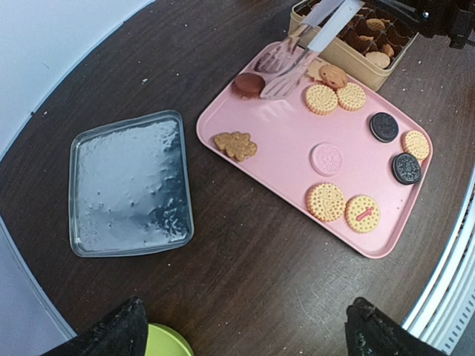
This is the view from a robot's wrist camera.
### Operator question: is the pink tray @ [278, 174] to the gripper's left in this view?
no

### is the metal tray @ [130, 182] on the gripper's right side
no

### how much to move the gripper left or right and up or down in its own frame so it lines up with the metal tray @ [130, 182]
15.5 cm left, 3.8 cm down

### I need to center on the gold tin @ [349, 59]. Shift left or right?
right

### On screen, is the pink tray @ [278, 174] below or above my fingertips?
above

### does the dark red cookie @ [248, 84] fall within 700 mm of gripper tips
yes

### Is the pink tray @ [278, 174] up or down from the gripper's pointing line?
down

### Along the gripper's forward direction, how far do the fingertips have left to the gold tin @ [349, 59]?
30.2 cm

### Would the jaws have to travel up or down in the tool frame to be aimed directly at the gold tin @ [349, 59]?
up

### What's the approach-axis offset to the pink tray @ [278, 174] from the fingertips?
22.5 cm

